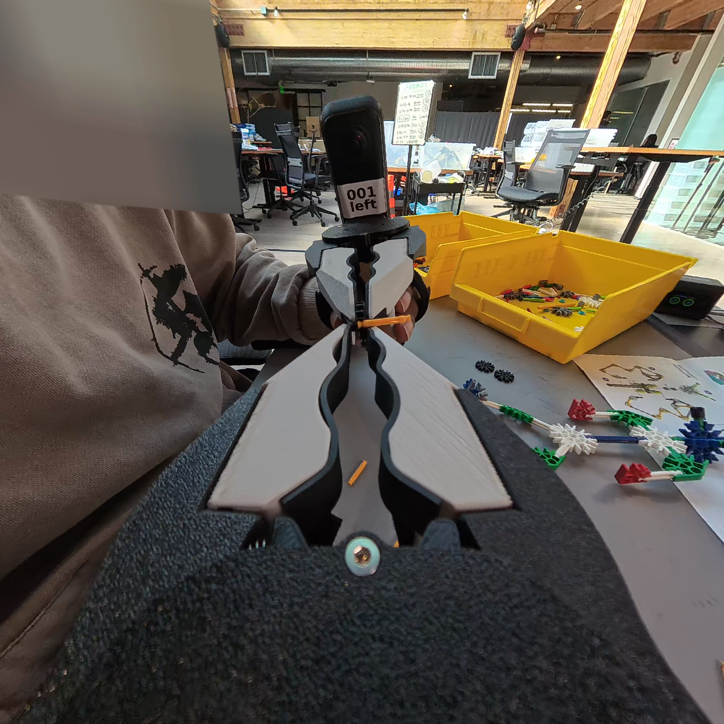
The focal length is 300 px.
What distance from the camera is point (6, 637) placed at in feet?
0.531

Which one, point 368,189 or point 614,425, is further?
point 614,425

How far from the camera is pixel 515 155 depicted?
12.390ft

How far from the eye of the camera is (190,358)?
27.1 centimetres

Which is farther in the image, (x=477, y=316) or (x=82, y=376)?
(x=477, y=316)

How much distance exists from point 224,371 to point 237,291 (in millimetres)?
102

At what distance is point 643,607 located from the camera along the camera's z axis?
188 millimetres

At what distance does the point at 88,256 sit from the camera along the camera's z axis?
8.02 inches

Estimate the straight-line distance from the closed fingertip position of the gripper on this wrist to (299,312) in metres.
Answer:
0.220

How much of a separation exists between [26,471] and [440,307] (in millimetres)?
516

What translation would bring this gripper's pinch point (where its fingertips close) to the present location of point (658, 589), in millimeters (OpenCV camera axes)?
(192, 161, 44)

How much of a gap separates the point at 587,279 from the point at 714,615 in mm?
540

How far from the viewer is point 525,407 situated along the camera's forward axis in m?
0.334

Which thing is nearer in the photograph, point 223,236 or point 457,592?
point 457,592

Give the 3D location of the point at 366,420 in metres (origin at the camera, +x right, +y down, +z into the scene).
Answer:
(0.004, 0.060, 0.311)

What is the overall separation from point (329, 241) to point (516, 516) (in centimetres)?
22.8

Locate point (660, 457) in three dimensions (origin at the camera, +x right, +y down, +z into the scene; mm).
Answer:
(276, 88, 282)

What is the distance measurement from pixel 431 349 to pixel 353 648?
398 mm

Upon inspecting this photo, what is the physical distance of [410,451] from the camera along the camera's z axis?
7.6 centimetres

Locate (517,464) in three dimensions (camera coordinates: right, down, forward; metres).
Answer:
(0.037, 0.024, 0.073)

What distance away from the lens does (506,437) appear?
0.080m

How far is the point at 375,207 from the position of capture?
0.865 ft

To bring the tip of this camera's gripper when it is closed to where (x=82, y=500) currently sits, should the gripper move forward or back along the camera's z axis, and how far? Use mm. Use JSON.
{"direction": "forward", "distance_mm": 25}

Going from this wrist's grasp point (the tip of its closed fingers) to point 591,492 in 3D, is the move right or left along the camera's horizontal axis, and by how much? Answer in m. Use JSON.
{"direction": "right", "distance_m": 0.190}

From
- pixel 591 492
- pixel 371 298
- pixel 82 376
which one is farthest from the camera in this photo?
pixel 591 492

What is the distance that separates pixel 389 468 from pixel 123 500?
233 millimetres

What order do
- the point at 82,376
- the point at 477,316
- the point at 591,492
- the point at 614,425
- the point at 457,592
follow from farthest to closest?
the point at 477,316, the point at 614,425, the point at 591,492, the point at 82,376, the point at 457,592
